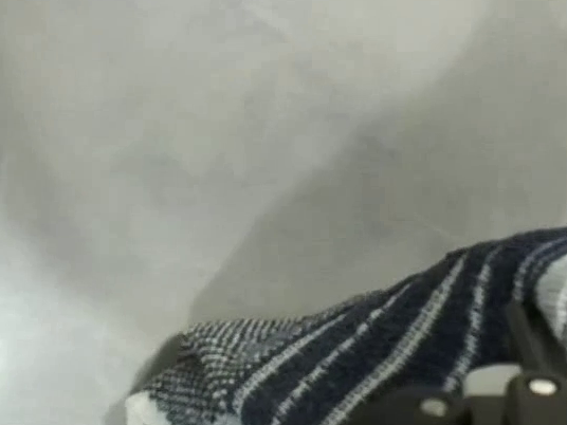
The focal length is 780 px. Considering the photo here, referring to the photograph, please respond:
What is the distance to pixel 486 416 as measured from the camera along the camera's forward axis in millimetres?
122

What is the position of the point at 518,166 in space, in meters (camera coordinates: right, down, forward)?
(0.091, -0.018, 0.294)

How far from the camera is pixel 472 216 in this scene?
11.71 inches

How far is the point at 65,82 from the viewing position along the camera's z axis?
26.5cm

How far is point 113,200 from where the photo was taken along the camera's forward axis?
0.277 m

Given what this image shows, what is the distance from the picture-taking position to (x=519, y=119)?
0.945 feet

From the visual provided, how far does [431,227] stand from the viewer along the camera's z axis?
29.6 centimetres

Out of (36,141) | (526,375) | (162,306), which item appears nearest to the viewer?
(526,375)

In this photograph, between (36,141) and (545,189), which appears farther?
(545,189)

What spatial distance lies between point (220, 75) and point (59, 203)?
6.8 cm

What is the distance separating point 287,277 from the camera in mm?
294

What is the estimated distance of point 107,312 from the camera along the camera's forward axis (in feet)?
0.946

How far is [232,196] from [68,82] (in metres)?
0.063

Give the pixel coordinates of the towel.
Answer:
(414,317)

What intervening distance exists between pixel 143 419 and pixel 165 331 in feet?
0.110

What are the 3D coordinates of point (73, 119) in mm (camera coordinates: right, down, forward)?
(-66, -29, 268)

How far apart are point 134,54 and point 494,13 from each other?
0.408ft

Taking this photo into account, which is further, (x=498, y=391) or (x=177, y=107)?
(x=177, y=107)
